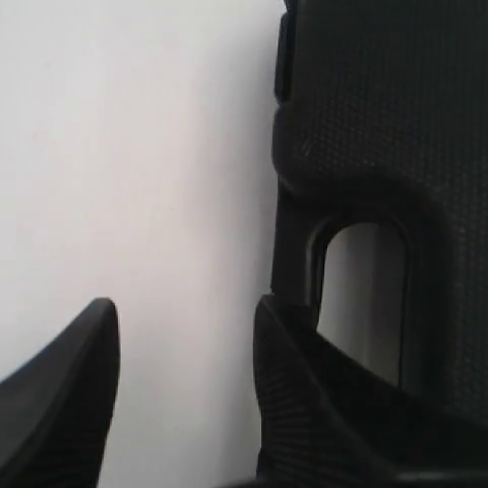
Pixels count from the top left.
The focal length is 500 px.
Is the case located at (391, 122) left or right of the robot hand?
right

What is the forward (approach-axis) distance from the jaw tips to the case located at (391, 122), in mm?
32

